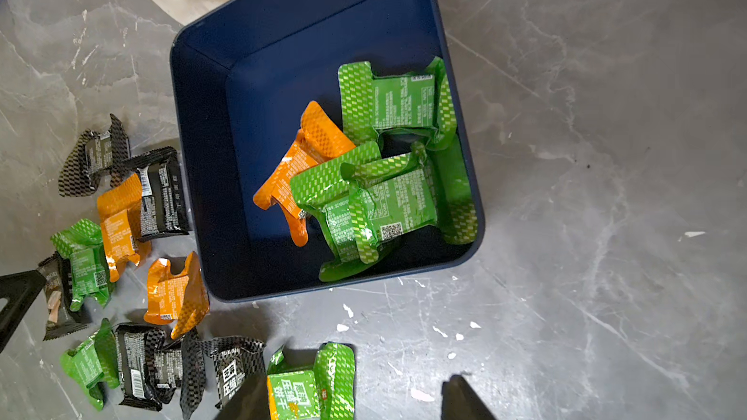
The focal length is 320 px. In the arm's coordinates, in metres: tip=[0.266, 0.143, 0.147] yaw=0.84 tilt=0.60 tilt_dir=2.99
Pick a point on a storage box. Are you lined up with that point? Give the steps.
Storage box: pixel (278, 45)
Where the gripper would land if it went straight down: (417, 290)
Error right in the image: about -0.114 m
Error up in the image: about 0.183 m
Image right, in the arm's axes = (cos(yaw), sin(yaw)) = (cos(0.84), sin(0.84)) = (0.667, 0.745)
Image up, in the arm's axes = (-sin(yaw), cos(yaw)) = (-0.745, 0.667)
Move = error right * image right + error up * image up = -0.114 * (0.667, 0.745) + 0.183 * (-0.745, 0.667) = (-0.212, 0.037) m
New position = tip + move = (0.266, 0.143) + (-0.212, 0.037) = (0.054, 0.180) m
Length of the move = sqrt((-0.212)^2 + 0.037^2) = 0.215 m
Lined up (within 0.02 m)? 0.215 >= 0.02, so no
